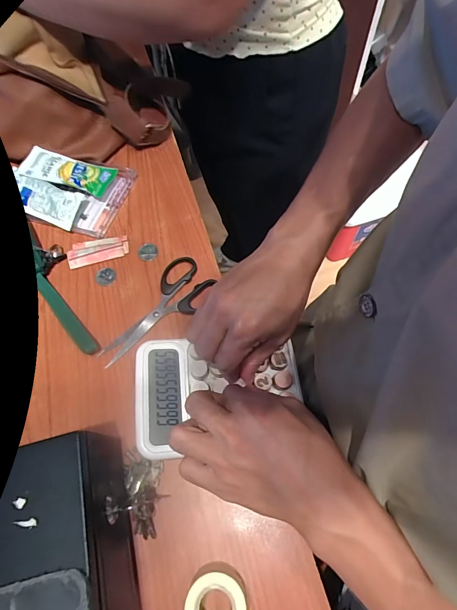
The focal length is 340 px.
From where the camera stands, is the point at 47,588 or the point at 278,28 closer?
the point at 47,588

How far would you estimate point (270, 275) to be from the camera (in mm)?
280

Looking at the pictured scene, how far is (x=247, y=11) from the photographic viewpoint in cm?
44.4

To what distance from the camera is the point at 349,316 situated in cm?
27.5

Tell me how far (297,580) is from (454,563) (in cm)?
14.7

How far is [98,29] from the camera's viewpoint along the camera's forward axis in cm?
36.3

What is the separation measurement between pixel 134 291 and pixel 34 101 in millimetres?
272

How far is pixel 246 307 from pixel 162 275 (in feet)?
0.558

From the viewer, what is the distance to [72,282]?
1.334 feet

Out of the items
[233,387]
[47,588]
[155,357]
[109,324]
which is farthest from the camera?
[109,324]

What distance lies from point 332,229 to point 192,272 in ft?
0.552

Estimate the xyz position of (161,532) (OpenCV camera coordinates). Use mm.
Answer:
(-57, 195, 297)

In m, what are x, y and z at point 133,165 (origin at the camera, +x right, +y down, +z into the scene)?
(-0.132, -0.195, 0.483)

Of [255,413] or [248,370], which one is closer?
[255,413]

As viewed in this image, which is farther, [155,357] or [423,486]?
[155,357]

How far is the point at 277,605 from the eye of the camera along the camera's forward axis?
27.1 cm

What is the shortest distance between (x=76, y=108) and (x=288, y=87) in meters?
0.304

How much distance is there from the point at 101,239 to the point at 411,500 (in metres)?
0.397

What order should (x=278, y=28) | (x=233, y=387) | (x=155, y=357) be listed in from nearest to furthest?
(x=233, y=387), (x=155, y=357), (x=278, y=28)

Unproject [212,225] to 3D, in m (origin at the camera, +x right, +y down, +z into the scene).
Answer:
(-0.069, -0.356, 1.538)

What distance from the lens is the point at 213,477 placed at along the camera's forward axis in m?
0.242

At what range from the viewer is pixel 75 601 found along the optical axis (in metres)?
0.204

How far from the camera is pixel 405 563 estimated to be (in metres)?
0.201
